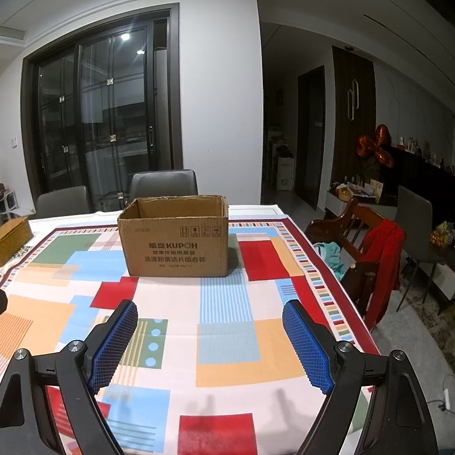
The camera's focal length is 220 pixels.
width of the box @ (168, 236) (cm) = 22.3
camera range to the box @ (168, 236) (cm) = 42.5
